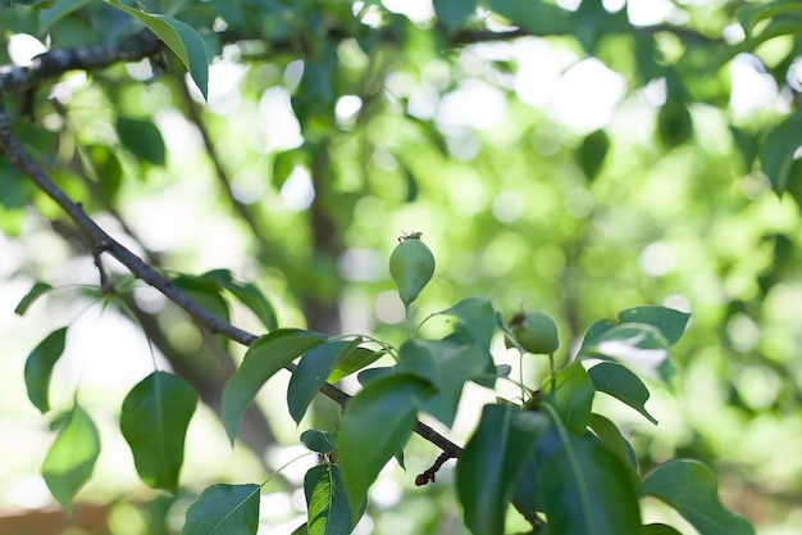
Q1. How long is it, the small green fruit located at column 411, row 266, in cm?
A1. close to 3 cm

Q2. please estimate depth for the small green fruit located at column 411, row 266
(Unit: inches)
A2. Roughly 26 in.

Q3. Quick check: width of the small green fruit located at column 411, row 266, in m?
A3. 0.02 m, roughly.

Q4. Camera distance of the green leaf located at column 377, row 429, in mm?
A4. The green leaf located at column 377, row 429 sits about 574 mm away.

